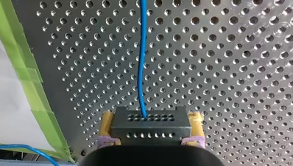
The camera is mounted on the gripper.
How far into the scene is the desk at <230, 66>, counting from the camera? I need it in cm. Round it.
It's roughly 27 cm from the lens.
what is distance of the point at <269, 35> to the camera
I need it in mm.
That's 242 mm.
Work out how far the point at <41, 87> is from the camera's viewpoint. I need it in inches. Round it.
Close to 14 in.
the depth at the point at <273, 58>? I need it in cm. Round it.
Its depth is about 26 cm.
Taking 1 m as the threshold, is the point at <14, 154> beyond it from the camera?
no
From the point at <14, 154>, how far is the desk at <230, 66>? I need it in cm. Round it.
52 cm
